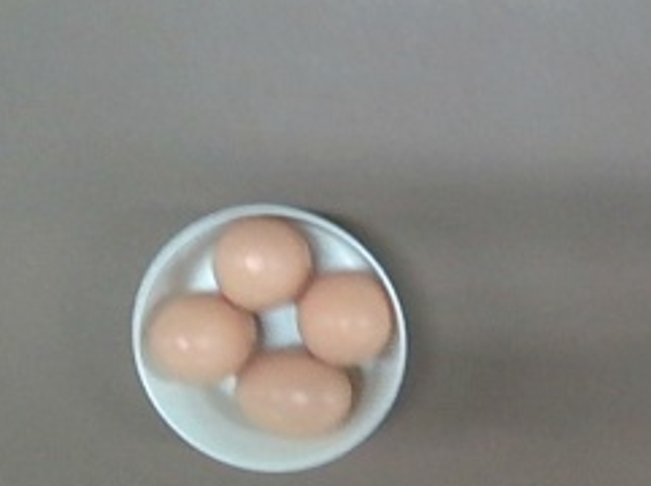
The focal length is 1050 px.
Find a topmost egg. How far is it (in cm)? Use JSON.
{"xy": [263, 263], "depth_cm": 44.4}
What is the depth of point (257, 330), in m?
0.48
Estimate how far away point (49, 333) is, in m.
0.50
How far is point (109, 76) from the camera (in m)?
0.48
